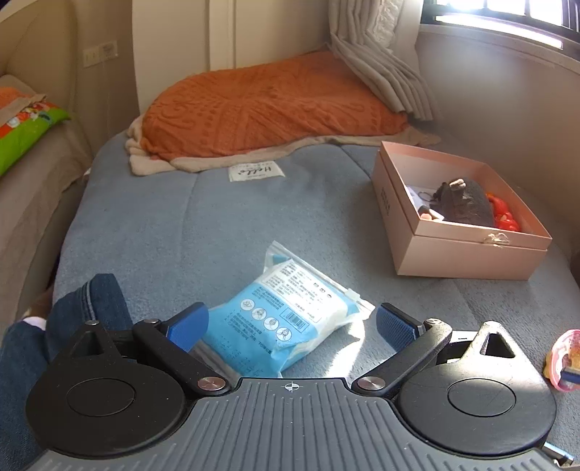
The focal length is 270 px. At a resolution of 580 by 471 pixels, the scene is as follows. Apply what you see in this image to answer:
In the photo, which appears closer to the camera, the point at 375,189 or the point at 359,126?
the point at 375,189

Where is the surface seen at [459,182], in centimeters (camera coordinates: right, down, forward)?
(19.0, -6.4, 25.8)

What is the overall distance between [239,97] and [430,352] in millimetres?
614

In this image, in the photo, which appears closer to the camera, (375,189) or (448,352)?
(448,352)

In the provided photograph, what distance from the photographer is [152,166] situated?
43.0 centimetres

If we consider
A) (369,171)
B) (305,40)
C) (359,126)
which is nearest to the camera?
(369,171)

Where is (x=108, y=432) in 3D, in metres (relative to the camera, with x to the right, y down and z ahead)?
(-0.038, 0.040, 0.036)

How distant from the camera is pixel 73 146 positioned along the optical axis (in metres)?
0.747

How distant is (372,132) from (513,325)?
45.9 centimetres

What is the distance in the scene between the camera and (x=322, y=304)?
7.12 inches

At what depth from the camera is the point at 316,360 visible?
0.611 ft

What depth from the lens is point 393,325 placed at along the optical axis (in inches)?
4.31

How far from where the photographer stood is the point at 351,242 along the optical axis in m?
0.295

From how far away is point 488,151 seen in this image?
48.3 cm

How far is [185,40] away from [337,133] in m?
0.521

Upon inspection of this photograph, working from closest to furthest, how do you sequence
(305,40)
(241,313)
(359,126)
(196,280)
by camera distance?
(241,313) < (196,280) < (359,126) < (305,40)

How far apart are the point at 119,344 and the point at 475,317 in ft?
0.903

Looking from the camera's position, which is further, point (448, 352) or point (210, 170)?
point (210, 170)

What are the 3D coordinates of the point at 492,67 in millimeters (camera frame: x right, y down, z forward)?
(451, -382, 383)

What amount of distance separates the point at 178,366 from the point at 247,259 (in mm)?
201

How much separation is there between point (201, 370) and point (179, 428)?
0.024 metres

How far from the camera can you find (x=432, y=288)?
0.787 ft

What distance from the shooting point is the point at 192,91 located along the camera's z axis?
1.789ft
